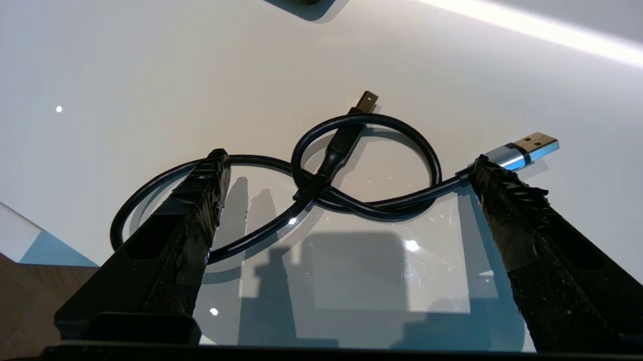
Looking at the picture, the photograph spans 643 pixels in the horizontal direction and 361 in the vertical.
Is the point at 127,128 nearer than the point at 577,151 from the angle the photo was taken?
No

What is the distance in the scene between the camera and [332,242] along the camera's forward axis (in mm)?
141

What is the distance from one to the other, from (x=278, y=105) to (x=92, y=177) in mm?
101

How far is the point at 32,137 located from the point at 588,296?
243 mm

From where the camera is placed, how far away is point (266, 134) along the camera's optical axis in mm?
158

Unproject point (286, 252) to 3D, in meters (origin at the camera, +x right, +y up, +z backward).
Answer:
(-0.017, -0.031, -0.142)

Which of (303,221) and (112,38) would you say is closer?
(303,221)

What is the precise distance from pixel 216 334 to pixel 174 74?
0.13 m

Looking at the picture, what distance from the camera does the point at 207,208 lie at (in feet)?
0.33

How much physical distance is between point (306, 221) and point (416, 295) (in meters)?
0.06

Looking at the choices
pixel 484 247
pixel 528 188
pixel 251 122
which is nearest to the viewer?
pixel 528 188

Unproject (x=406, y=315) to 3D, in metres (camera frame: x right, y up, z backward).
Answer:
(0.033, -0.053, -0.129)

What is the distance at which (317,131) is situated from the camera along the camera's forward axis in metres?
0.14

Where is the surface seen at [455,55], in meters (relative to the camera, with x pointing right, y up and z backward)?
(0.063, 0.061, -0.156)

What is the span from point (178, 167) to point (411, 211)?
10.8cm

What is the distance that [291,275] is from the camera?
13.9 centimetres

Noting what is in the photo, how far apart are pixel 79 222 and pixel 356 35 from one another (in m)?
0.17

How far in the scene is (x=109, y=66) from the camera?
0.18 meters

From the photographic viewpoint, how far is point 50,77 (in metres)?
0.18

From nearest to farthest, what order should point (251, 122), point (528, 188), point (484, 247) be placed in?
point (528, 188), point (484, 247), point (251, 122)

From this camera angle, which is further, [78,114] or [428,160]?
[78,114]

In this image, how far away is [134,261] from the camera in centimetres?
7.2

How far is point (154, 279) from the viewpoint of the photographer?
68mm
